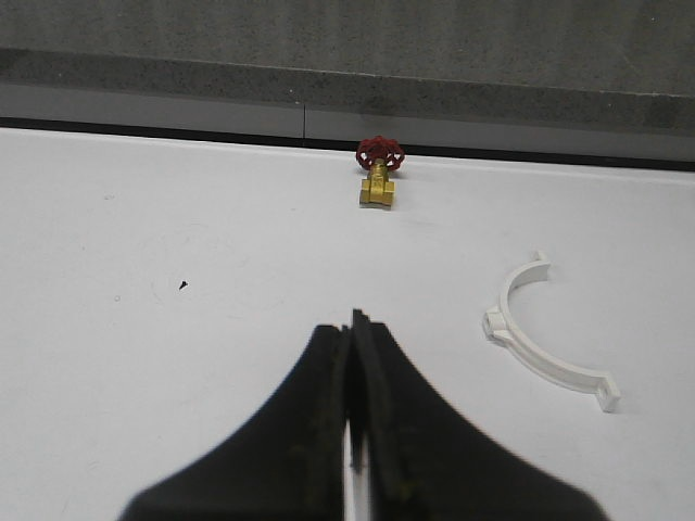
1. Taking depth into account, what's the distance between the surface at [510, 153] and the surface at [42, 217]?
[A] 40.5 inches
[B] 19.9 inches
[B] 19.9 inches
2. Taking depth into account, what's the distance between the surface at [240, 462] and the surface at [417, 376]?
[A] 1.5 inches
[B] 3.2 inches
[A] 1.5 inches
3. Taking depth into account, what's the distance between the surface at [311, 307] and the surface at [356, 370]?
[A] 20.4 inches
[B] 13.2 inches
[B] 13.2 inches
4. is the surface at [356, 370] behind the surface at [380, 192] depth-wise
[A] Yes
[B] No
[B] No
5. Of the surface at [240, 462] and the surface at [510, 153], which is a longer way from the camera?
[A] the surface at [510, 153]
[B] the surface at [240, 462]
[A] the surface at [510, 153]
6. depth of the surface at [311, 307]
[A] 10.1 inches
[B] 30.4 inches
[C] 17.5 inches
[C] 17.5 inches
